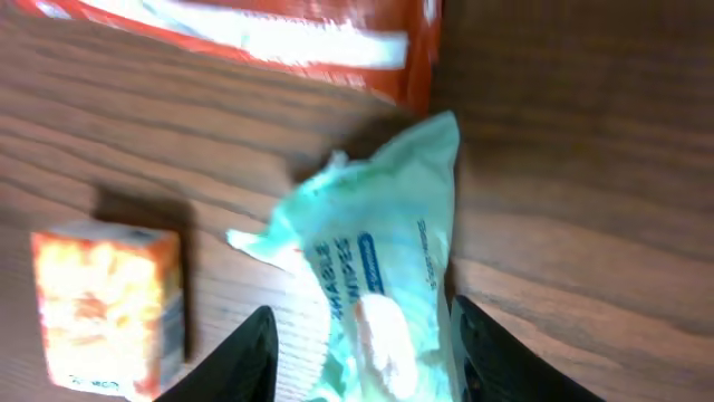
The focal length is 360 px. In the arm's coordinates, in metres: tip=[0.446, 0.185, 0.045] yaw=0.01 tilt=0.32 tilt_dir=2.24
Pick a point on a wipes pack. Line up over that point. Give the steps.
Wipes pack: pixel (363, 221)
Going straight down, the gripper lands at: (363, 307)
Gap right in the picture: about -0.001 m
Gap up in the picture: about 0.026 m
Picture right, in the arm's axes = (cos(yaw), sin(yaw)) = (cos(0.01), sin(0.01)) = (1.000, 0.010)
Picture up, in the arm's axes = (-sin(yaw), cos(yaw)) = (-0.010, 1.000)
Move = gap right * picture right + gap up * picture up = -0.001 * (1.000, 0.010) + 0.026 * (-0.010, 1.000) = (-0.001, 0.026) m
Goal = tip + move = (0.446, 0.185) + (-0.001, 0.026) = (0.445, 0.211) m
Distance to move = sqrt((-0.001)^2 + 0.026^2) = 0.026 m
Lined up already (within 0.02 m)? 0.026 >= 0.02, so no
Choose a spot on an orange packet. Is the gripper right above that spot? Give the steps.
Orange packet: pixel (107, 266)
Going straight down, the gripper lands at: (363, 307)
Gap right in the picture: about -0.099 m
Gap up in the picture: about 0.002 m
Picture right, in the arm's axes = (cos(yaw), sin(yaw)) = (cos(0.01), sin(0.01)) = (1.000, 0.010)
Picture up, in the arm's axes = (-sin(yaw), cos(yaw)) = (-0.010, 1.000)
Move = gap right * picture right + gap up * picture up = -0.099 * (1.000, 0.010) + 0.002 * (-0.010, 1.000) = (-0.099, 0.001) m
Goal = tip + move = (0.446, 0.185) + (-0.099, 0.001) = (0.347, 0.186) m
Distance to move = sqrt((-0.099)^2 + 0.001^2) = 0.099 m
Lined up (within 0.02 m)? 0.099 >= 0.02, so no
